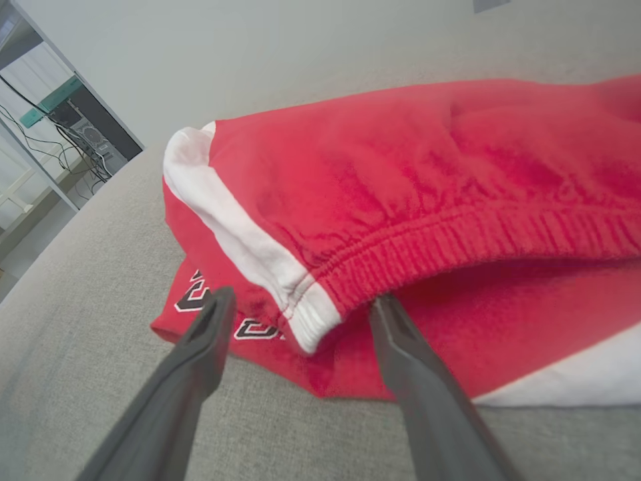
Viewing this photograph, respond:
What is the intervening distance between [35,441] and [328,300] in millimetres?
221

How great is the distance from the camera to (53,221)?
2066 millimetres

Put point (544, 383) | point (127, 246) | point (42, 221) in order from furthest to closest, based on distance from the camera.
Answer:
point (42, 221)
point (127, 246)
point (544, 383)

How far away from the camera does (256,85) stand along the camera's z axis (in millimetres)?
747

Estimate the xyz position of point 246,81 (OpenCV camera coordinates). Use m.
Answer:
(-0.172, -0.365, 0.747)

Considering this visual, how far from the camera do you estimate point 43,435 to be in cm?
18.1

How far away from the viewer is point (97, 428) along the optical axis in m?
0.164

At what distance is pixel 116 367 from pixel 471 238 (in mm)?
198

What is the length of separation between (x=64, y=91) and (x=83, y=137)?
36.8 centimetres

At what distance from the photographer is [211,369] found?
0.265ft

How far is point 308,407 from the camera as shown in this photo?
0.405 ft

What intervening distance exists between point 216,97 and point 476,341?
860 mm

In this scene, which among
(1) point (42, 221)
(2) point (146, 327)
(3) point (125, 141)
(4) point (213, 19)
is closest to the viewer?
(2) point (146, 327)

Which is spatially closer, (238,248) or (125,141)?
(238,248)

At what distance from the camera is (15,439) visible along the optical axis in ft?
0.630

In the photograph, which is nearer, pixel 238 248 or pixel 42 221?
pixel 238 248

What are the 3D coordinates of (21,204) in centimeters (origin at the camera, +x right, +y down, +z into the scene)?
(-216.6, -26.4, 218.4)

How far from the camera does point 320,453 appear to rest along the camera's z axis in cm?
11.3

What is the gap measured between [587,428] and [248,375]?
115 millimetres

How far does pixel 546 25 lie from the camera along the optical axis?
0.253 metres

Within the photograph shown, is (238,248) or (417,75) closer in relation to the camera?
(238,248)

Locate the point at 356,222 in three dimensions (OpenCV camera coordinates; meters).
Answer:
(0.011, -0.005, 0.106)
